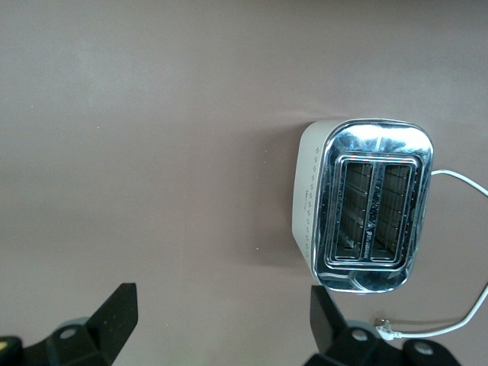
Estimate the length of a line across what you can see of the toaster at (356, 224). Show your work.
True span ≈ 24.3 cm
Edges: (348, 291), (370, 119)
Span in pixels = √((370 - 348)² + (291 - 119)²) = 173 px
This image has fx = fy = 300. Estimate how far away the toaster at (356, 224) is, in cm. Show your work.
Depth = focal length × true span / span in pixels = 300 × 24.3 / 173 = 42.1 cm
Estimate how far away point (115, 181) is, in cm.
56.2
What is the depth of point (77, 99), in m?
0.532
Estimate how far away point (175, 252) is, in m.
0.593
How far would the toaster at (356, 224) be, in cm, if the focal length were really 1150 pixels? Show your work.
Depth = focal length × true span / span in pixels = 1150 × 24.3 / 173 = 161.5 cm
